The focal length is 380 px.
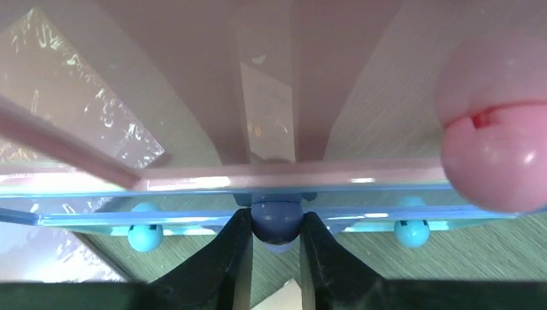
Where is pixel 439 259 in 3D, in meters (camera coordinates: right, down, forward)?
(0.108, 0.068, 0.242)

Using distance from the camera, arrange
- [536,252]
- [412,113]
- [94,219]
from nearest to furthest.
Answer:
[412,113]
[94,219]
[536,252]

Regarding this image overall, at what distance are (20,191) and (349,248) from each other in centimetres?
19.2

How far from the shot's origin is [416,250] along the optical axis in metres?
0.243

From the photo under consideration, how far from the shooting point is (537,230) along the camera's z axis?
0.244m

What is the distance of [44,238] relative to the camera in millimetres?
248

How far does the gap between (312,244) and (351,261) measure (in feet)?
0.056

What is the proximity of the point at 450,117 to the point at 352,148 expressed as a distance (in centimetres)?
2.2

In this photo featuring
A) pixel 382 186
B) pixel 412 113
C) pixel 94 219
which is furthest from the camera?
pixel 94 219

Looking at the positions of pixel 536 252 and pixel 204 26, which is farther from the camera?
pixel 536 252

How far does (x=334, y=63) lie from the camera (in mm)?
53

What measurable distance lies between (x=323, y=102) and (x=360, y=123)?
11mm

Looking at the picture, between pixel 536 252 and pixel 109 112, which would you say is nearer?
pixel 109 112

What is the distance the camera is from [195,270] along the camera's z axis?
3.35 inches

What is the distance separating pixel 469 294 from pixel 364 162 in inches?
2.31

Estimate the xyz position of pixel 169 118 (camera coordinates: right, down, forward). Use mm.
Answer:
(-19, -7, 70)

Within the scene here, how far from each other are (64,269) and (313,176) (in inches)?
8.49

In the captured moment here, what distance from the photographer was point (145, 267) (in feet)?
0.809

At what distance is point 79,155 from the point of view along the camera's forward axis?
7.8cm

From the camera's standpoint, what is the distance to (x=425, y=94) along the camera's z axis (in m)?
0.060

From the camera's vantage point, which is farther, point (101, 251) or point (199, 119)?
point (101, 251)

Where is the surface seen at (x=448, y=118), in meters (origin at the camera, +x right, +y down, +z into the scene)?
(0.031, -0.006, 0.066)

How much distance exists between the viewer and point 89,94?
0.061 metres
